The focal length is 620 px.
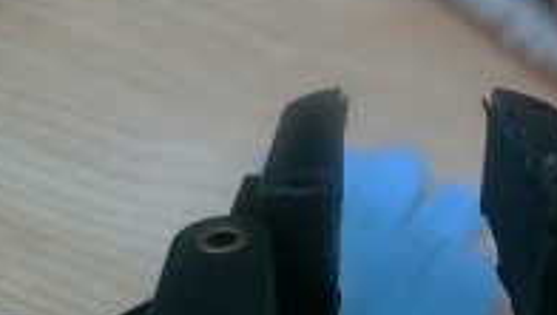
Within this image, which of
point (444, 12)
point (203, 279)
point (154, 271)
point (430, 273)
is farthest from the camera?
point (444, 12)

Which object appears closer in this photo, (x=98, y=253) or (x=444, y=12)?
(x=98, y=253)

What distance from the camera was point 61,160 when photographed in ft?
0.783

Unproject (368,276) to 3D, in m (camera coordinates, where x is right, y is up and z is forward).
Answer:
(0.027, -0.035, 0.180)

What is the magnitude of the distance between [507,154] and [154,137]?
171 millimetres

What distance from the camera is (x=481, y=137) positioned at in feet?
0.705

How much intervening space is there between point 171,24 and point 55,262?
11.5 cm

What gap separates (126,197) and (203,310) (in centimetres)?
16.8

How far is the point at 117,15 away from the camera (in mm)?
284

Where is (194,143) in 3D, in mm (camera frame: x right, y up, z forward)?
(-30, 6, 234)

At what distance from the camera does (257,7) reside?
10.83 inches

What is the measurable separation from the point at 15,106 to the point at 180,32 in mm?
72

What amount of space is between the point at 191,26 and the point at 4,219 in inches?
4.23

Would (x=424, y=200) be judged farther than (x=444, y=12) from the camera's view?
No

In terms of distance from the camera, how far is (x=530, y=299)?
0.257 ft

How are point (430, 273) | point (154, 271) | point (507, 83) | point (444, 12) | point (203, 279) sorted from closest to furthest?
point (203, 279) < point (430, 273) < point (154, 271) < point (507, 83) < point (444, 12)

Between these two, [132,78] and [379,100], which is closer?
[379,100]

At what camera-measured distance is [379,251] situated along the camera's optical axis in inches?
7.27

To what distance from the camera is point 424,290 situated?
17.6cm

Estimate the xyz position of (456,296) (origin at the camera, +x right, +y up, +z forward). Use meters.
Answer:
(0.051, -0.040, 0.174)

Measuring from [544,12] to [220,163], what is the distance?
0.129 meters

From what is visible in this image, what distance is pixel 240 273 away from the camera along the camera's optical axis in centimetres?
6.8

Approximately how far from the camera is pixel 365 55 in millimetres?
248
